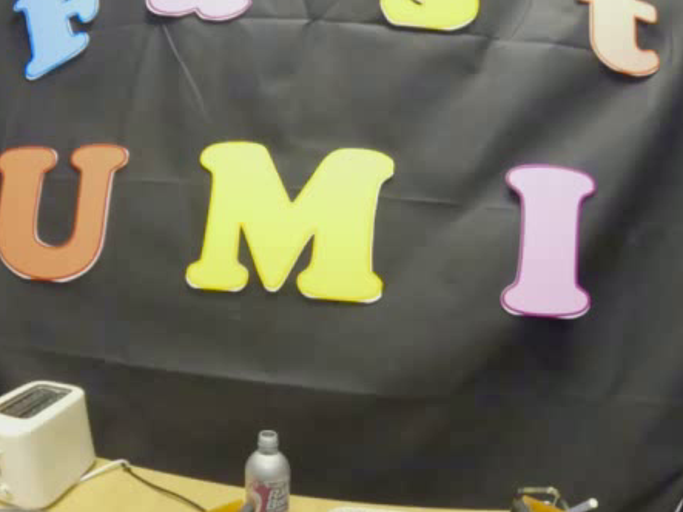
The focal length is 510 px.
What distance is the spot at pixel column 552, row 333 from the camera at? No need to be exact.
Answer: Close to 79 cm.
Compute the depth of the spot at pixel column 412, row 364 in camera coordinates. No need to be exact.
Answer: It's about 81 cm away.
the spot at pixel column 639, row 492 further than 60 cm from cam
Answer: Yes
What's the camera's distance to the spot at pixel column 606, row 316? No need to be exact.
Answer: Looks like 78 cm.
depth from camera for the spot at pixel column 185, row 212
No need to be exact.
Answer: Maybe 86 cm.
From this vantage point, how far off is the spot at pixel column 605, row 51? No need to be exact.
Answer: I'd estimate 80 cm.
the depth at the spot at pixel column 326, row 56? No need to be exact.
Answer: Approximately 86 cm.
